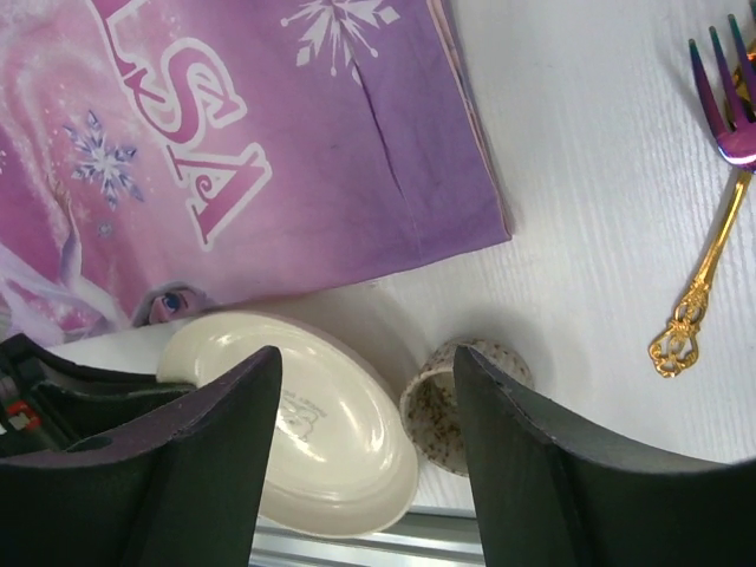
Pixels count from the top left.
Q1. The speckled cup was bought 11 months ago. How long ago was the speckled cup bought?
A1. 11 months ago

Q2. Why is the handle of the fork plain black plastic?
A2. The fork's handle isn't black plastic; it's gold-coloured and ornate.

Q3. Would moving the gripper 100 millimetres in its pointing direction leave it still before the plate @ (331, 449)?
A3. no

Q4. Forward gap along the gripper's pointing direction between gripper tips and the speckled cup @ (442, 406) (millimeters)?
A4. 45 millimetres

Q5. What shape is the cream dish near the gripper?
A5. Oval

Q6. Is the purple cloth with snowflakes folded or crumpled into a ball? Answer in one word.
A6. Folded

